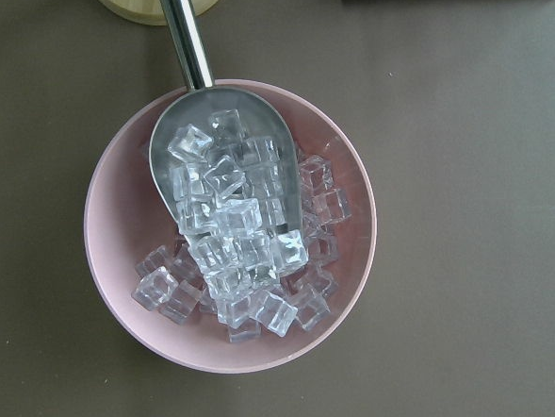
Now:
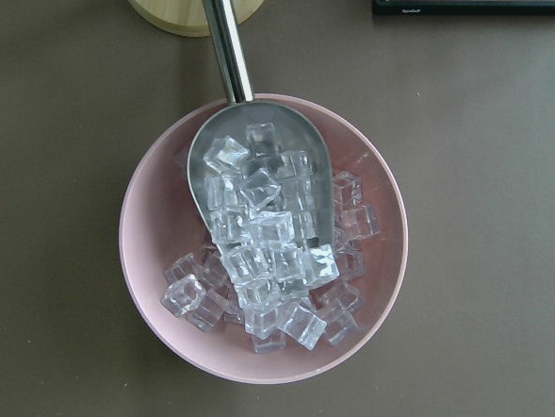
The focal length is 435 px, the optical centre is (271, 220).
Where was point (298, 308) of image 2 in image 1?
[268, 296]
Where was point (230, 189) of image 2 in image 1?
[195, 178]
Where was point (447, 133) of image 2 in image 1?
[420, 113]
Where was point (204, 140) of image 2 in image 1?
[165, 129]
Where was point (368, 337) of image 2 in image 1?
[341, 322]
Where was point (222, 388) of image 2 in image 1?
[204, 379]
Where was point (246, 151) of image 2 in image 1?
[210, 139]
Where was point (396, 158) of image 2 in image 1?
[369, 140]
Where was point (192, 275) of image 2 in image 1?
[163, 268]
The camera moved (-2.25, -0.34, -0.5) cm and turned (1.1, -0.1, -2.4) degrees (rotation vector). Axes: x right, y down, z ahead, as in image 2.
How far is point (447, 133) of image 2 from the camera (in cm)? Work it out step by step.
In image 1: (420, 113)
Lens distortion: small
With the camera's turn undone = (420, 113) rotated by (-1.1, 0.1, 2.4) degrees = (424, 128)
Shift in x = 424 - 447 = -23 px
Pixels from centre = 424 - 271 = 153 px
Depth = (focal length × move right - pixels from centre × move ahead) / shift = (435 × (-2.25) - 153 × (-0.5)) / (-23) = (-978.75 - (-76.5)) / (-23) = -902.25 / (-23) = 39.2 cm
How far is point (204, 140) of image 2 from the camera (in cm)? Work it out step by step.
In image 1: (165, 129)
Lens distortion: small
With the camera's turn undone = (165, 129) rotated by (-1.1, 0.1, 2.4) degrees = (170, 133)
Shift in x = 170 - 204 = -34 px
Pixels from centre = 170 - 271 = -101 px
Depth = (focal length × move right - pixels from centre × move ahead) / shift = (435 × (-2.25) - (-101) × (-0.5)) / (-34) = (-978.75 - 50.5) / (-34) = -1029.25 / (-34) = 30.3 cm
